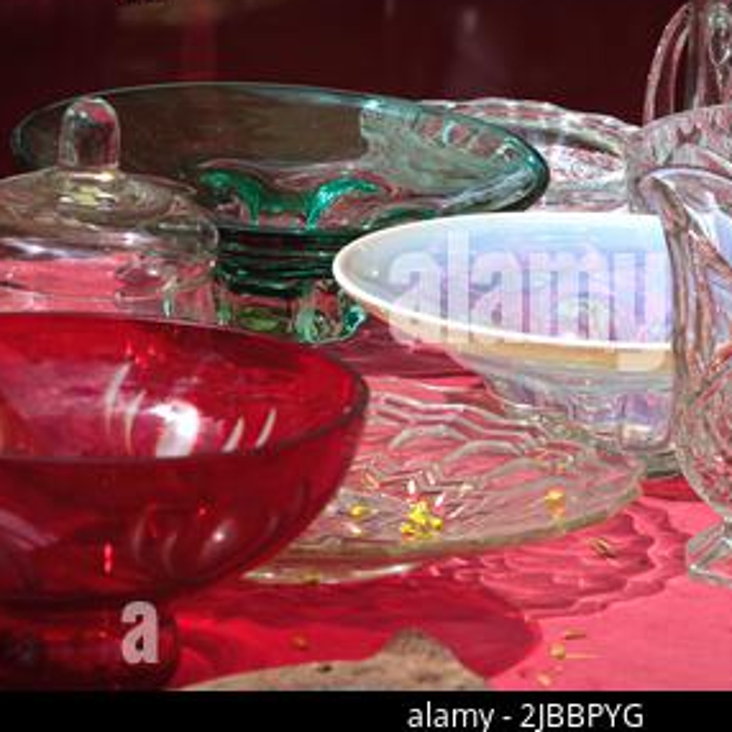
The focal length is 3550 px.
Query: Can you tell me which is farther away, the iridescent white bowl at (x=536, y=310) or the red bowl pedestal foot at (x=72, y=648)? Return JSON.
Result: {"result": "iridescent white bowl"}
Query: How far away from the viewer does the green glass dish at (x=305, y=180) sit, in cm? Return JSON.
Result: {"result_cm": 147.2}
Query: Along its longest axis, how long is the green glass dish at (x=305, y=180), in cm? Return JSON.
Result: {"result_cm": 21.5}
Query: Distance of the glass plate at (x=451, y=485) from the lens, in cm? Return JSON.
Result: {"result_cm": 120.3}
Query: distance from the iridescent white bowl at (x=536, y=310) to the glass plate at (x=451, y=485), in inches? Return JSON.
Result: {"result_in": 5.6}
